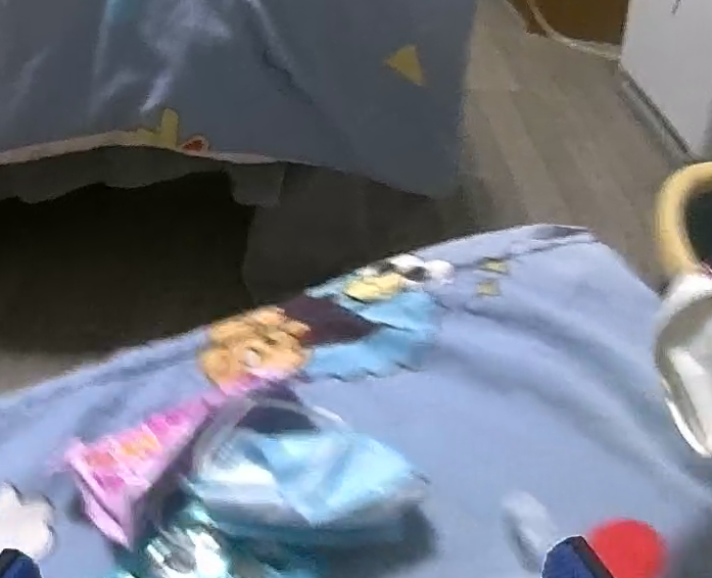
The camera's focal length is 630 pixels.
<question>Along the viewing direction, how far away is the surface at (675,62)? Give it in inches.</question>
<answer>35.3 in</answer>
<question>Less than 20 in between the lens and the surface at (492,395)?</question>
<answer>yes</answer>
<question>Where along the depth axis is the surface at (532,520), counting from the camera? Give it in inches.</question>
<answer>9.8 in</answer>
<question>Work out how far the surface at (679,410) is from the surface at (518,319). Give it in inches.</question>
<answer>5.7 in</answer>
